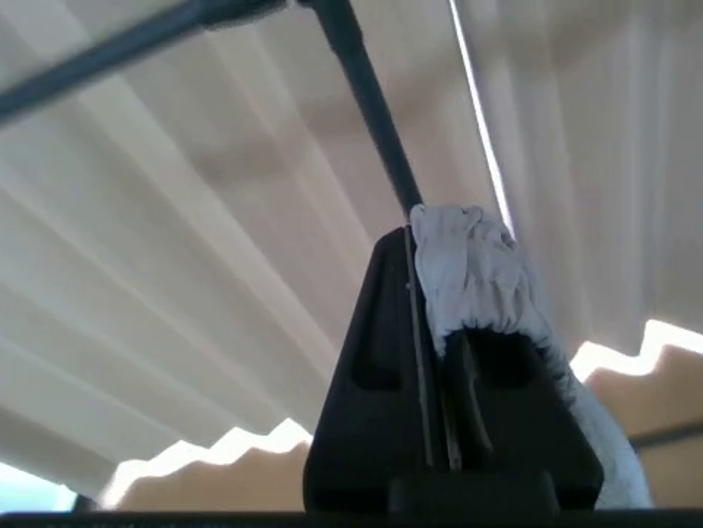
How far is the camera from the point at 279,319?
32.33 inches

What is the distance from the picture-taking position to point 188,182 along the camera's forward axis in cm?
61.9

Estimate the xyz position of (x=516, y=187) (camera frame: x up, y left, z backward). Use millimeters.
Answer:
(105, -224, -633)

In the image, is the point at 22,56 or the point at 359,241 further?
the point at 359,241

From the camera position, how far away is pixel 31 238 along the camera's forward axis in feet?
2.255

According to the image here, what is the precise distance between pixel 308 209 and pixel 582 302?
0.531m

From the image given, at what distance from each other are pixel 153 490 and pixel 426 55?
1.351m

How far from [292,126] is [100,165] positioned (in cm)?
24.7

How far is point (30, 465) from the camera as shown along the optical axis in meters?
1.244

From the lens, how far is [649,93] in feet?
1.777

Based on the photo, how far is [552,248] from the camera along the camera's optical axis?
72.8cm

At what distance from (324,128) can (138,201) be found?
0.892 feet

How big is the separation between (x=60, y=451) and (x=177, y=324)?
650mm

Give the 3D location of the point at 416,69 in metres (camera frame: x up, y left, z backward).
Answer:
(0.211, -0.071, -0.511)

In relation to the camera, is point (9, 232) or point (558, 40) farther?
point (9, 232)

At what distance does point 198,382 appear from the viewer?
96.5 cm

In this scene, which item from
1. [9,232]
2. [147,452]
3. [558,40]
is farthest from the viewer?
[147,452]

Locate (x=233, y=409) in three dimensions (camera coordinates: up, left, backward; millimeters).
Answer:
(-320, 257, -1058)

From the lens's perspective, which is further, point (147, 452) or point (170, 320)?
point (147, 452)

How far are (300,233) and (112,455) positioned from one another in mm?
912

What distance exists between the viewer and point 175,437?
1.157 metres

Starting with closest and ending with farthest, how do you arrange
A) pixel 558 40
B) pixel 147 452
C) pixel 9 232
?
pixel 558 40 → pixel 9 232 → pixel 147 452

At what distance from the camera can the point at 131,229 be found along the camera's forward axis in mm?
684
